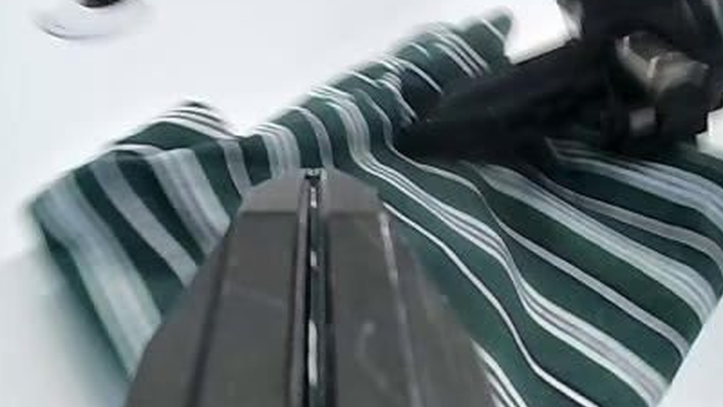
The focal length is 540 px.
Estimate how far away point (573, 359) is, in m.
0.167
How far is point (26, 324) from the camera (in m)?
0.169
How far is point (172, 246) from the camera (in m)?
0.176
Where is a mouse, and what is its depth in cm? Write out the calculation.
Location: (103, 9)
Opposite edges: (38, 16), (144, 7)
Span in pixels = sqrt((144 - 38)^2 + (16 - 7)^2) = 106 px
Real span ≈ 5.5 cm
Depth = focal length * real span / span in pixels = 540 * 5.5 / 106 = 28.0 cm
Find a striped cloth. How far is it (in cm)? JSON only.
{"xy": [581, 263], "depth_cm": 18.9}
